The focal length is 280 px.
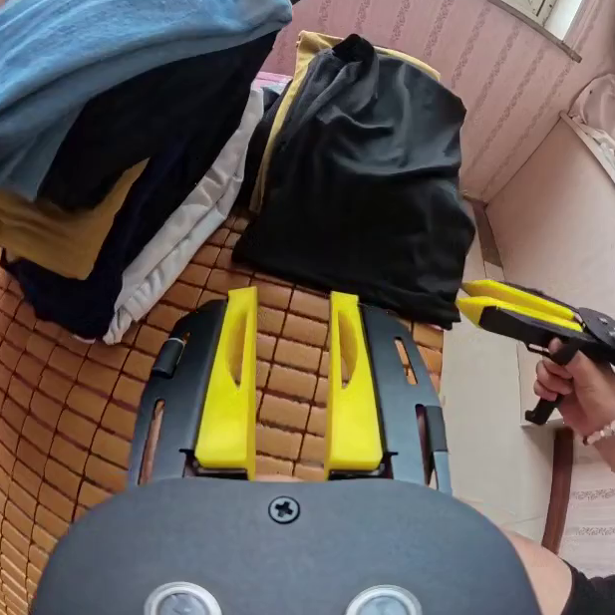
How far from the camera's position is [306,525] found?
0.046 metres

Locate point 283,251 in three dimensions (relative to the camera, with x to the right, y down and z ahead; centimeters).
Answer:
(-2.8, -6.5, 32.5)

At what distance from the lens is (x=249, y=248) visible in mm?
324

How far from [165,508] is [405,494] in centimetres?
5.0

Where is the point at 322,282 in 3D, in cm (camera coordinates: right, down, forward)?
(1.7, -2.9, 32.4)

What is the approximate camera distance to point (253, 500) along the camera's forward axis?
0.161ft

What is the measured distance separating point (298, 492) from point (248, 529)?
1.3 cm

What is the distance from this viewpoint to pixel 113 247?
0.627ft

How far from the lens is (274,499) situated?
0.164ft

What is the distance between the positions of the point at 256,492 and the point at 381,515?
26 mm

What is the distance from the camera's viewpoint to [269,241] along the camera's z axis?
325mm

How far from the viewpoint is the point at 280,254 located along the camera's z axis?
324 millimetres

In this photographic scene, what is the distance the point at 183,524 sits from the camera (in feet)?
0.141

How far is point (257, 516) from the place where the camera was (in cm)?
4.6

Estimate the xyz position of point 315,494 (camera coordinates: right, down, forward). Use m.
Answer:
(0.002, 0.039, 0.051)
